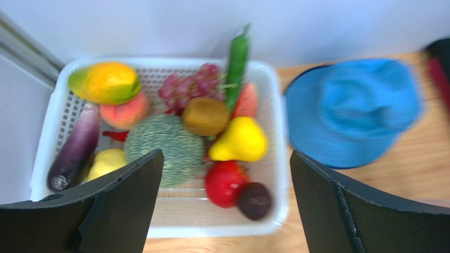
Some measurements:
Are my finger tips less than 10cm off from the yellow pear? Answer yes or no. No
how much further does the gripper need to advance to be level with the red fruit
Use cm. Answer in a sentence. Along where the gripper points, the separation between its tips and the red fruit is 7.8cm.
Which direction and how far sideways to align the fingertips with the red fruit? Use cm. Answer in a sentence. The off-center distance of the red fruit from the gripper centerline is 0.5cm left.
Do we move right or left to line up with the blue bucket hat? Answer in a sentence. To bring the tool in line with the blue bucket hat, nudge it right.
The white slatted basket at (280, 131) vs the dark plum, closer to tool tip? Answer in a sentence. When the white slatted basket and the dark plum are compared by distance to the fingertips, the closer is the dark plum.
